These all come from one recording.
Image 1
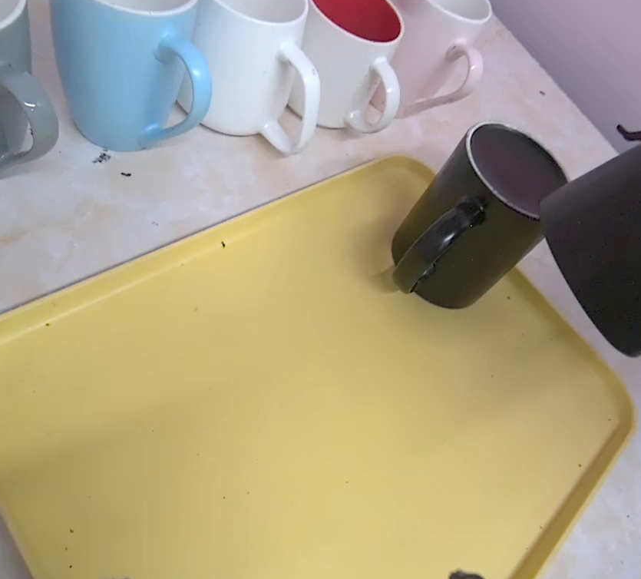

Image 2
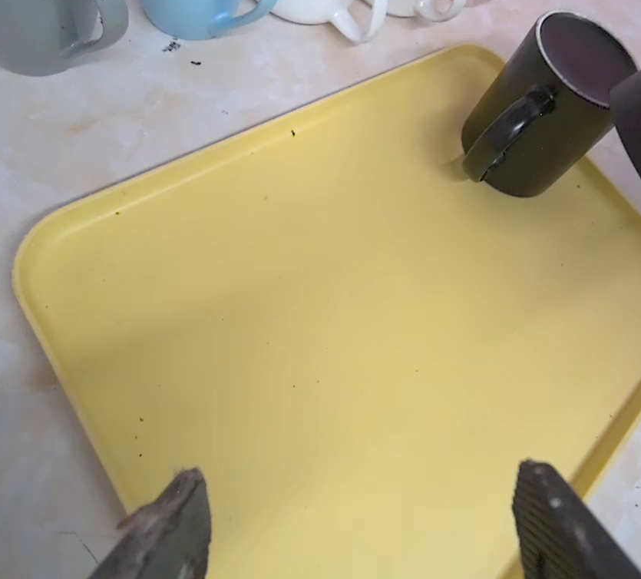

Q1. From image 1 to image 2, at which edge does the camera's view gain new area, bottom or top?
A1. bottom

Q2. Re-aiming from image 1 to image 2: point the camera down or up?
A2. down

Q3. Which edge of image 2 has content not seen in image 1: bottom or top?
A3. bottom

